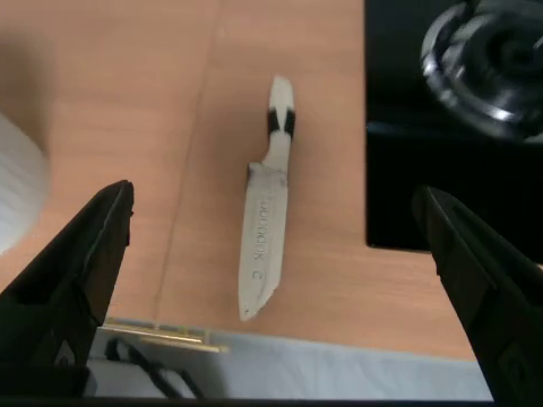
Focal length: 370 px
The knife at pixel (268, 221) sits 15.2in from the camera.
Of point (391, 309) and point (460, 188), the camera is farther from point (460, 188).
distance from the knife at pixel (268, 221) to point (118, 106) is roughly 9.7in
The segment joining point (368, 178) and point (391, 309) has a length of 5.7in.
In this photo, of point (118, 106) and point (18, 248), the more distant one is point (118, 106).
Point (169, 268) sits 14.7in from the camera.
